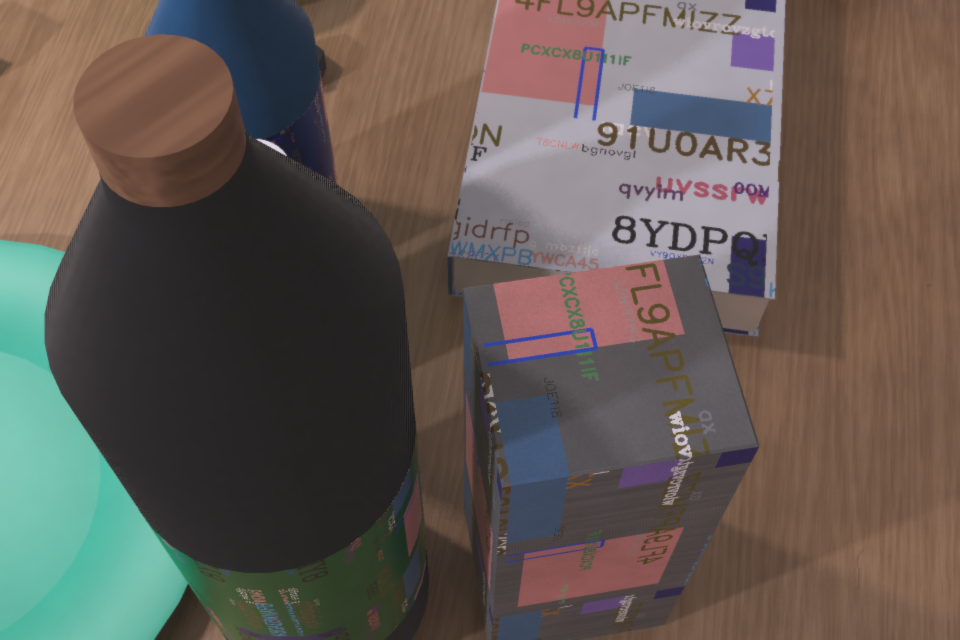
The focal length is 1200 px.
Measure the box at 596,445 to pixel 105,633, straight line.

around 24.8 centimetres

Measure the bottle at 241,357 to pixel 589,246, straight line.

around 30.0 centimetres

Measure pixel 56,243 to pixel 295,634, straight line.

around 26.9 centimetres

